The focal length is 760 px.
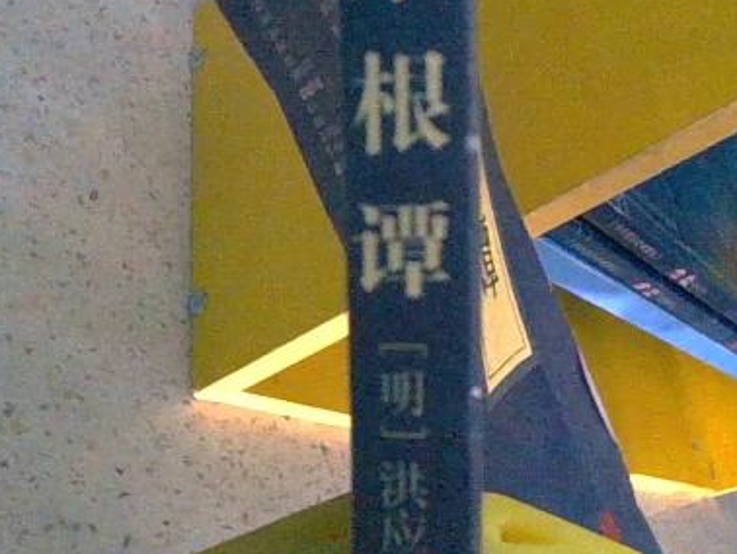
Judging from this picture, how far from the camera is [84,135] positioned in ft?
0.973

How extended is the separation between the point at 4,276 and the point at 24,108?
2.73 inches

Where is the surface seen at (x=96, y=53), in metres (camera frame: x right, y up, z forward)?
(-0.113, 0.093, 0.319)

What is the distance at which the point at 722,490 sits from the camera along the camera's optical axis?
610mm

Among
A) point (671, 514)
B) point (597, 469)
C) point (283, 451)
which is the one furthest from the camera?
point (671, 514)

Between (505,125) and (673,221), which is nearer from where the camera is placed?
(505,125)

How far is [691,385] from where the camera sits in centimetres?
64.1

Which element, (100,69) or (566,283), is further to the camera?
(100,69)

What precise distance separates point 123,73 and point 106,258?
92mm

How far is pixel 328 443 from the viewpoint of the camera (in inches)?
12.75

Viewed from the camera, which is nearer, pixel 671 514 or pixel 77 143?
pixel 77 143

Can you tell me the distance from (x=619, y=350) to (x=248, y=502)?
375mm

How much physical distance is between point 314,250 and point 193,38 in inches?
6.58

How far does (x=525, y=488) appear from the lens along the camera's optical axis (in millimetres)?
152

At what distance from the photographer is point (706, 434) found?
2.044 feet

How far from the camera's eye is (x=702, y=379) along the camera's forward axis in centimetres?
63.7

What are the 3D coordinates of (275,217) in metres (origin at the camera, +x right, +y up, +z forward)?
(-0.033, 0.022, 0.277)

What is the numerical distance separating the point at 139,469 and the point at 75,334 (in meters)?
0.050

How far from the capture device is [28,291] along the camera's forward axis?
0.253 m

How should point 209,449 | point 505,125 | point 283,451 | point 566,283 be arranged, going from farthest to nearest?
1. point 283,451
2. point 209,449
3. point 566,283
4. point 505,125

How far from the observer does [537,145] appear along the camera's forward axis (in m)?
0.200

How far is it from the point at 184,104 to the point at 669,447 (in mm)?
437

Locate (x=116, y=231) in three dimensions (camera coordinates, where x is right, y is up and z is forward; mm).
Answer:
(-94, 17, 289)
